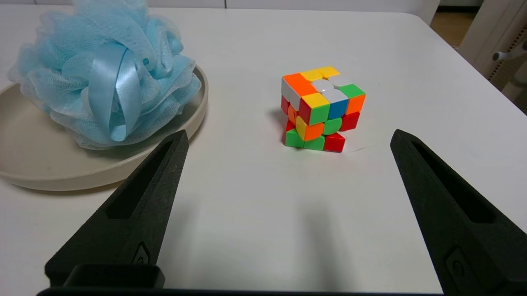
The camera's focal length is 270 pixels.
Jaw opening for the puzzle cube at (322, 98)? 7.6 cm.
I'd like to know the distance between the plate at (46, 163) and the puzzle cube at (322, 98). 25.4 cm.
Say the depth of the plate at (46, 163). 24.0 cm.
